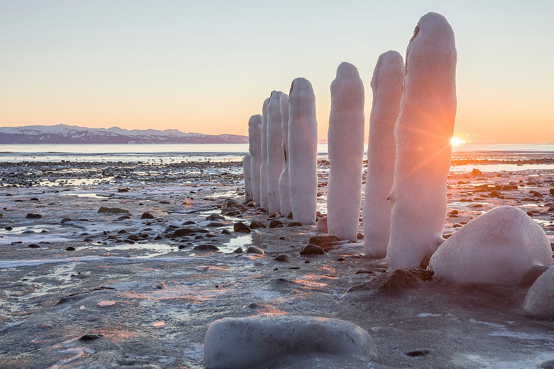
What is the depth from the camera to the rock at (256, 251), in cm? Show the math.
Edge pixels: (245, 250), (264, 252)
True span across the line of sight ≈ 32.5 cm
Span in pixels = √((264 − 245)² + (252 − 250)²) = 19 px
Focal length ≈ 450 px
Distance = focal length × true span ÷ span in pixels = 450 × 32.5 ÷ 19 = 769.7 cm
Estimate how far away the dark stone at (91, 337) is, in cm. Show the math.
Edge pixels: (78, 338), (102, 336)
True span across the line of sight ≈ 20.1 cm
Span in pixels = √((102 − 78)² + (338 − 336)²) = 24 px
Distance = focal length × true span ÷ span in pixels = 450 × 20.1 ÷ 24 = 376.9 cm
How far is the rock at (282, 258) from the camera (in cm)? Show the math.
Edge pixels: (274, 258), (290, 261)
True span across the line of sight ≈ 26.8 cm
Span in pixels = √((290 − 274)² + (261 − 258)²) = 16 px
Distance = focal length × true span ÷ span in pixels = 450 × 26.8 ÷ 16 = 753.8 cm
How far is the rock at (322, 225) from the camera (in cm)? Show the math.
Edge pixels: (325, 215), (325, 232)
True span across the line of sight ≈ 38.9 cm
Span in pixels = 232 − 215 = 17 px
Distance = focal length × true span ÷ span in pixels = 450 × 38.9 ÷ 17 = 1029.7 cm
